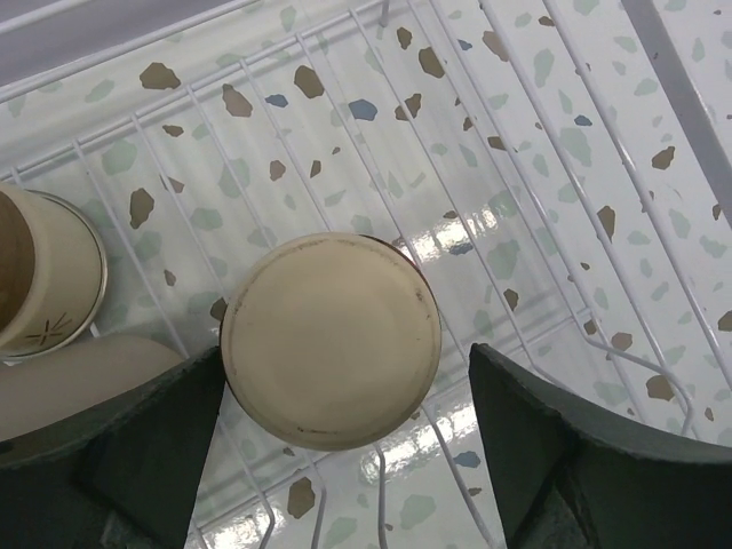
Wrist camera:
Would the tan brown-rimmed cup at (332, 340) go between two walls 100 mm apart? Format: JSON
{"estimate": true}
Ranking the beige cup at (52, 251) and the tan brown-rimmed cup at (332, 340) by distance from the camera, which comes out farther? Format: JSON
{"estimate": "beige cup"}
